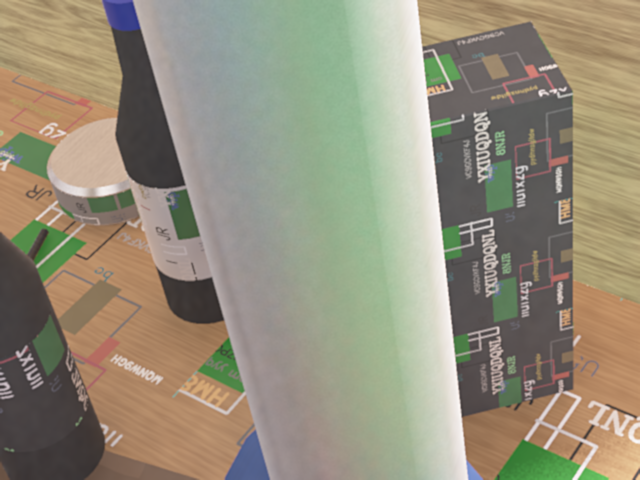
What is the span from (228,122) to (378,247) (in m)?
0.07

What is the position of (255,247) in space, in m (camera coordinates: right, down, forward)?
(-0.019, 0.002, 0.382)

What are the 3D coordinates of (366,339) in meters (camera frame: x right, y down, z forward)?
(0.015, 0.032, 0.408)

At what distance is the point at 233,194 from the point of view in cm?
37.0

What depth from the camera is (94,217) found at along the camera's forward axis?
0.88 m

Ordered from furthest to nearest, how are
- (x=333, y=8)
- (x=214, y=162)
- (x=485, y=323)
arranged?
(x=485, y=323)
(x=214, y=162)
(x=333, y=8)

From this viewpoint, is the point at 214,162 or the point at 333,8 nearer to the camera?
the point at 333,8

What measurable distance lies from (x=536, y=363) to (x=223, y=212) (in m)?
0.37

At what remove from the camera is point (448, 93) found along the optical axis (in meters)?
0.60

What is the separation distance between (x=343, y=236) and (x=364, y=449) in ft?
0.33

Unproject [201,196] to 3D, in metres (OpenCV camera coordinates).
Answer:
(-0.036, -0.013, 0.384)

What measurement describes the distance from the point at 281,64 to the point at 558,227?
1.114 feet

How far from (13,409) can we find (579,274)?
0.51 metres

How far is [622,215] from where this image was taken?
3.102ft

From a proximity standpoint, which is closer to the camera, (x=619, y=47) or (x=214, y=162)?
(x=214, y=162)

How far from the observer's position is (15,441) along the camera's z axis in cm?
69.3

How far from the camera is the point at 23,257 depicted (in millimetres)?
649

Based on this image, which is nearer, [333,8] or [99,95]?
[333,8]

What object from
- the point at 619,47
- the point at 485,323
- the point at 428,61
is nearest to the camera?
the point at 428,61

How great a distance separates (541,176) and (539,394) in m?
0.16

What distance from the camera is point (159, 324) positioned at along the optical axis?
815mm

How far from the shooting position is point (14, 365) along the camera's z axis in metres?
0.65

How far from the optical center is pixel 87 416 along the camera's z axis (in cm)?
71.7
